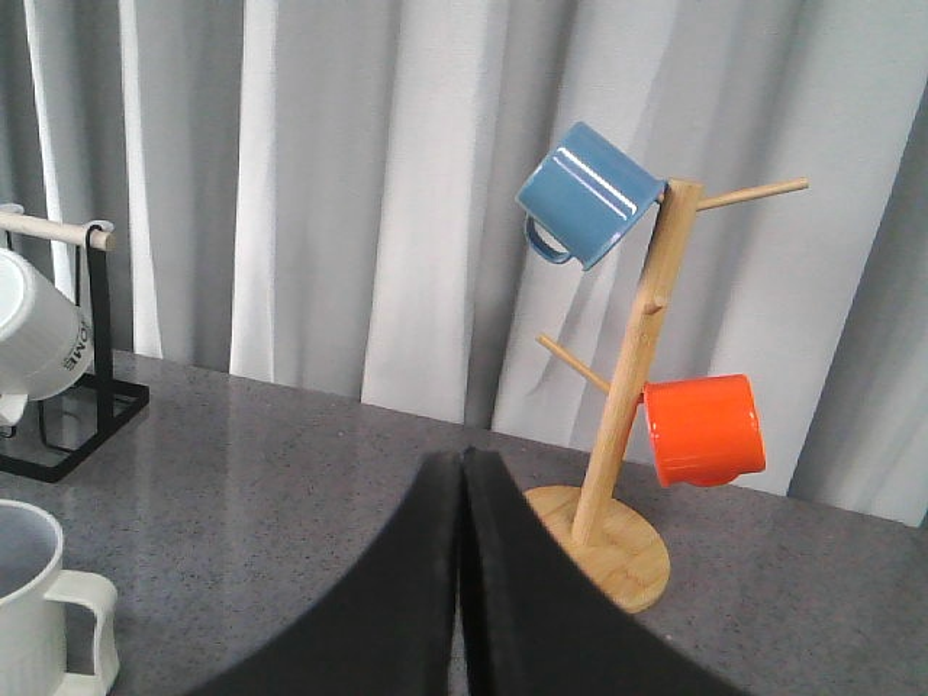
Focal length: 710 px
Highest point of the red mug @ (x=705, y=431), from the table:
16.4 cm.
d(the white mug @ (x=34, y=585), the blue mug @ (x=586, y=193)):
34.9 cm.
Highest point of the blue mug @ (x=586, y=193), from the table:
30.4 cm.
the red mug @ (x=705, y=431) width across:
6.9 cm.
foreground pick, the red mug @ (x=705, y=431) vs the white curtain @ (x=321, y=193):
The red mug.
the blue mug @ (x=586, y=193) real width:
6.6 cm.
